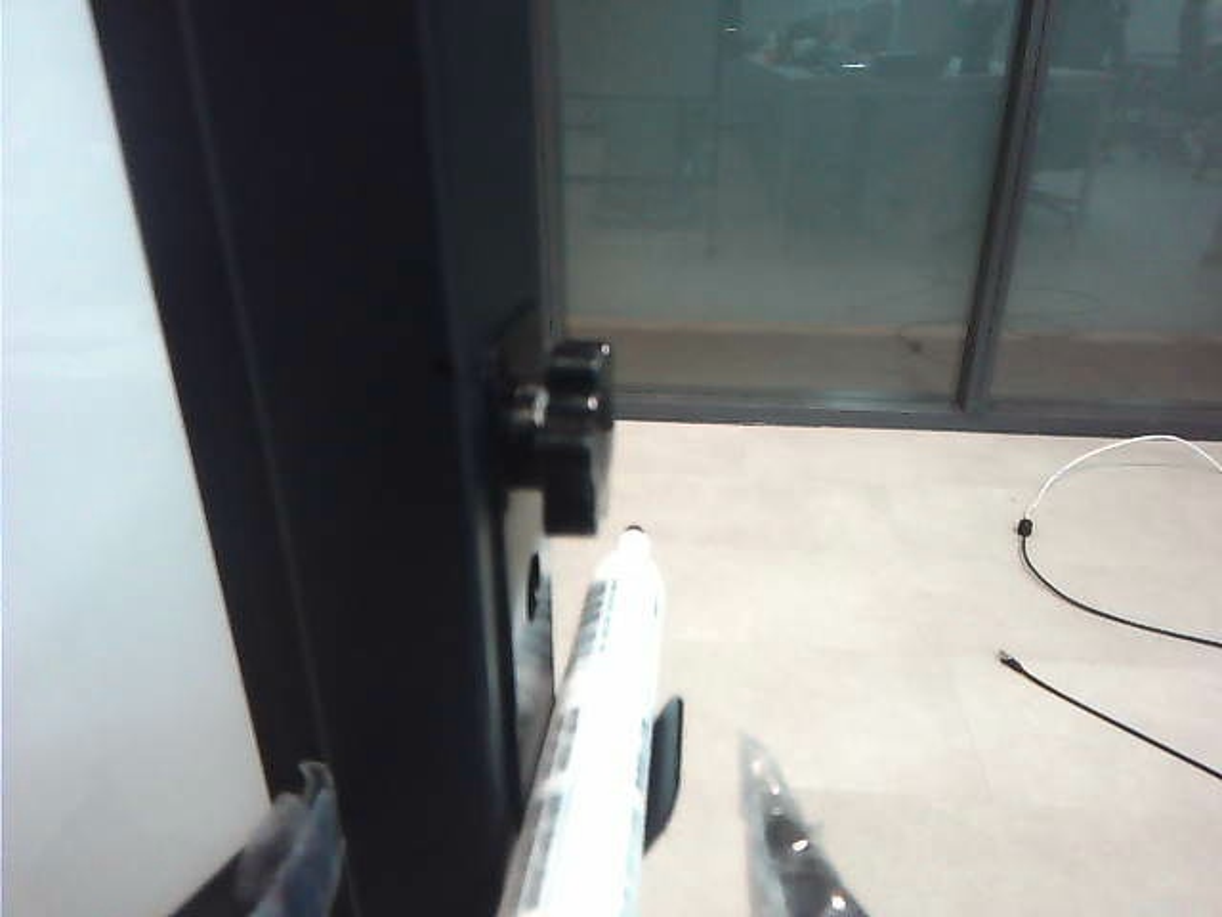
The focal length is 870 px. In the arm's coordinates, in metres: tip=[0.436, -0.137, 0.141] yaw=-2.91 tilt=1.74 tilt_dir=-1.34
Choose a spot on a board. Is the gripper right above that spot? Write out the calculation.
Board: at (346, 440)
Spot straight below the gripper: (542, 846)
Error right in the image ~ -0.016 m
Error up in the image ~ 0.000 m
Image right, in the arm's axes = (cos(yaw), sin(yaw)) = (cos(-2.91), sin(-2.91)) = (-0.973, -0.230)
Image up, in the arm's axes = (-sin(yaw), cos(yaw)) = (0.230, -0.973)
Move = error right * image right + error up * image up = -0.016 * (-0.973, -0.230) + 0.000 * (0.230, -0.973) = (0.016, 0.004) m
Target = tip + move = (0.436, -0.137) + (0.016, 0.004) = (0.452, -0.133) m
Distance to move = sqrt(0.016**2 + 0.004**2) = 0.016 m
Lined up (within 0.02 m)? 0.016 < 0.02, so yes
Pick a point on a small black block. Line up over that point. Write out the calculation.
Small black block: at (564, 430)
Spot straight below the gripper: (542, 846)
Error right in the image ~ 0.002 m
Error up in the image ~ 0.010 m
Image right, in the arm's axes = (cos(yaw), sin(yaw)) = (cos(-2.91), sin(-2.91)) = (-0.973, -0.230)
Image up, in the arm's axes = (-sin(yaw), cos(yaw)) = (0.230, -0.973)
Move = error right * image right + error up * image up = 0.002 * (-0.973, -0.230) + 0.010 * (0.230, -0.973) = (0.000, -0.010) m
Target = tip + move = (0.436, -0.137) + (0.000, -0.010) = (0.436, -0.147) m
Distance to move = sqrt(0.000**2 + (-0.010)**2) = 0.010 m
Lined up to begin with (within 0.02 m)? 0.010 < 0.02, so yes
